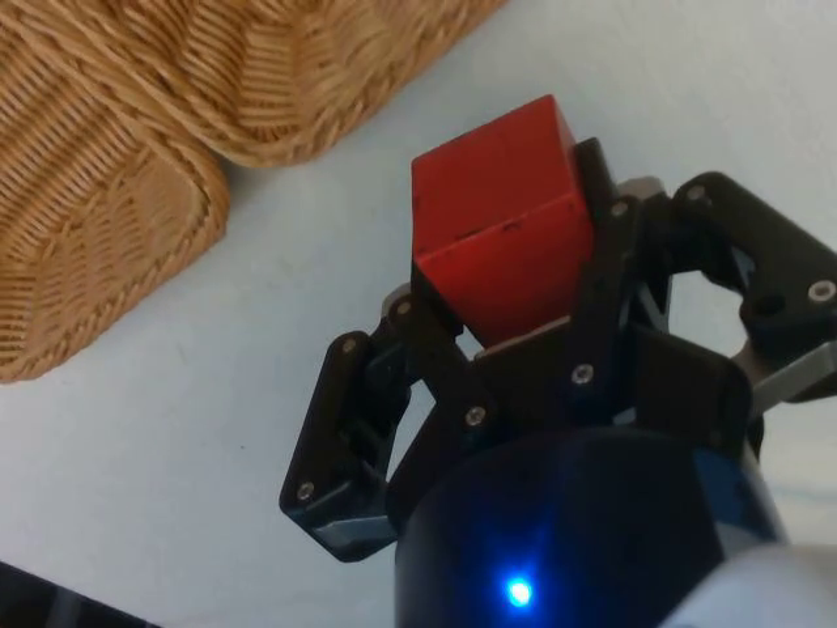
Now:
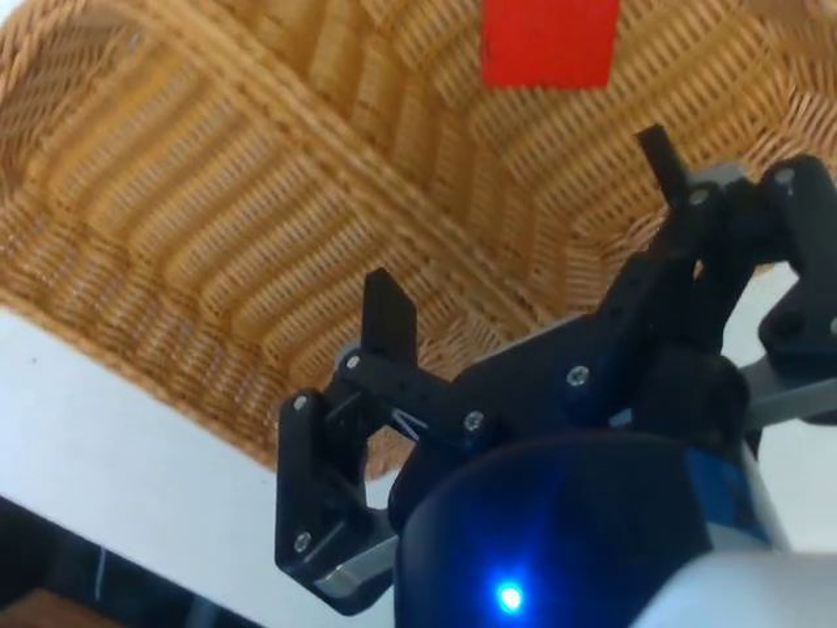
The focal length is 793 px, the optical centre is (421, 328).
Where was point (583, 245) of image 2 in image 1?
[275, 35]
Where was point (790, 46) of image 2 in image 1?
out of view
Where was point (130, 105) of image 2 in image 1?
out of view
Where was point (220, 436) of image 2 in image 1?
out of view
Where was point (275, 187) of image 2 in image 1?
out of view
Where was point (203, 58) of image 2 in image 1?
out of view
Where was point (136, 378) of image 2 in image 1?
out of view
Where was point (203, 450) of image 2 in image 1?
out of view
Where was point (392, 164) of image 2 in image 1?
out of view
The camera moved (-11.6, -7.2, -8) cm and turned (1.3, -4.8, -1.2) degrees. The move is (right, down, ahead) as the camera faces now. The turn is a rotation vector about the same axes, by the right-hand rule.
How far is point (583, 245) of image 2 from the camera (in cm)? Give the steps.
Same point in image 1: (275, 35)
Lens distortion: small
Corrected for the turn = (275, 35) rotated by (-1.3, 4.8, 1.2) degrees = (350, 56)
Parallax in x = 350 - 583 = -233 px
Pixels from centre = 350 - 421 = -71 px
Depth = (focal length * move right - pixels from centre * move ahead) / parallax = (793 * (-11.6) - (-71) * (-8)) / (-233) = (-9198.8 - 568) / (-233) = -9766.8 / (-233) = 41.9 cm
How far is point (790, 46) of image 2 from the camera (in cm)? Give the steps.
Same point in image 1: out of view, so can't triangulate
Depth by eye ~ 34.4 cm
